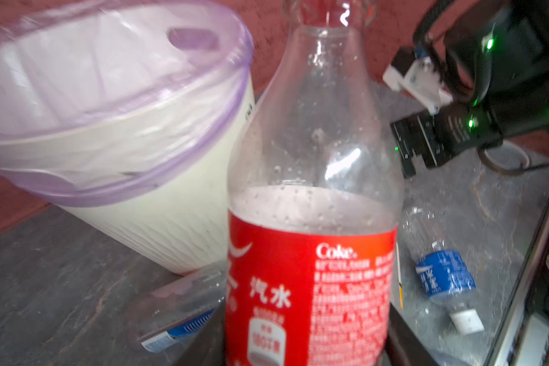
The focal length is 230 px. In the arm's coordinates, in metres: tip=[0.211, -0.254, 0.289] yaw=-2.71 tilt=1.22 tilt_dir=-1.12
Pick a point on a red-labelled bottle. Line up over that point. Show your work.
Red-labelled bottle: at (296, 274)
Spot straight below the gripper: (301, 297)
Offset right in the picture ≈ 0.002 m
Offset up in the picture ≈ -0.008 m, after correcting for the viewing angle (in raw pixels, the point is above the landing spot)
Picture right, in the arm's axes = (cos(yaw), sin(yaw)) = (cos(-2.71), sin(-2.71)) = (-0.908, -0.418)
Picture up, in the arm's axes = (-sin(yaw), cos(yaw)) = (0.418, -0.908)
Move = offset right × picture right + offset up × picture up = 0.002 × (-0.908, -0.418) + (-0.008) × (0.418, -0.908) = (-0.005, 0.006) m
Goal = tip + move = (0.211, -0.254) + (-0.005, 0.006) = (0.206, -0.248) m
Length of the move = √((-0.005)² + 0.006²) = 0.008 m
Lined up before the move (within 0.02 m)? 0.008 < 0.02, so yes
